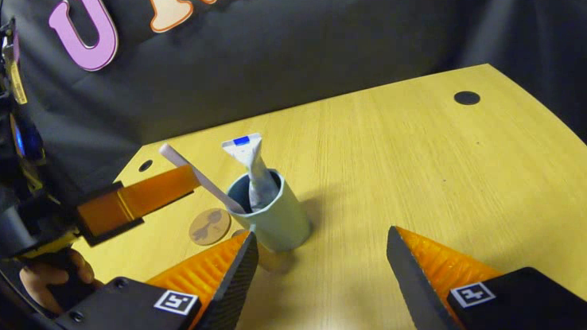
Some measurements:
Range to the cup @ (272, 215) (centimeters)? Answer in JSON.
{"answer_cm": 26.3}
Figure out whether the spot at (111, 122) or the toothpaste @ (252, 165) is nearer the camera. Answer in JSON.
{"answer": "toothpaste @ (252, 165)"}
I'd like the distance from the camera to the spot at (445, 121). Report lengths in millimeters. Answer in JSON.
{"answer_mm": 379}
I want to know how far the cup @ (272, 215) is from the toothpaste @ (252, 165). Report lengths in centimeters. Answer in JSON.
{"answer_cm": 6.4}
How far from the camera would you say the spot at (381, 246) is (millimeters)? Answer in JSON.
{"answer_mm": 272}
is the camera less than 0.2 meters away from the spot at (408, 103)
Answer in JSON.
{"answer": false}
